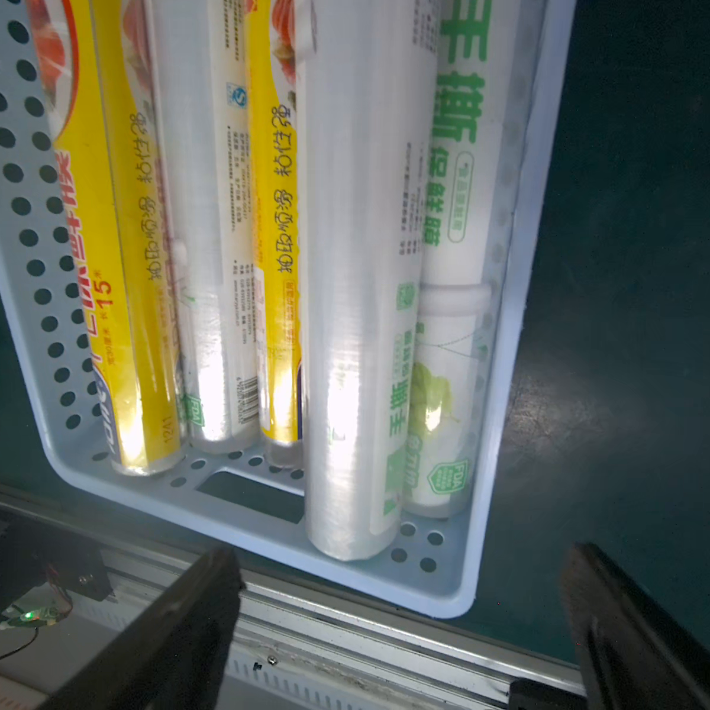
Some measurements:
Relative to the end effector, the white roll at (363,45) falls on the left.
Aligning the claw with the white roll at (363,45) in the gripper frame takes 13 millimetres left and 110 millimetres up.
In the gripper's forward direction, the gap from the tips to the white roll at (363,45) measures 79 millimetres.
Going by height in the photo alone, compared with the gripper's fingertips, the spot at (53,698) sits lower.
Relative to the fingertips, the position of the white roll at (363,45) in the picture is higher.
